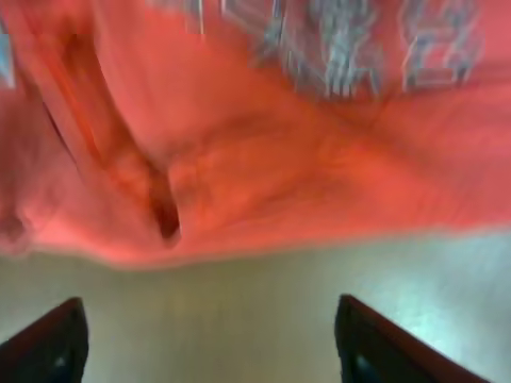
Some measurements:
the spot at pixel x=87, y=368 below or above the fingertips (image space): below
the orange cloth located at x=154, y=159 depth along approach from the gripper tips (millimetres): 129
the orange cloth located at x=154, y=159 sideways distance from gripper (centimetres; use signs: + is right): -3.6
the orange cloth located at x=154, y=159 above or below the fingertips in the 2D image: above
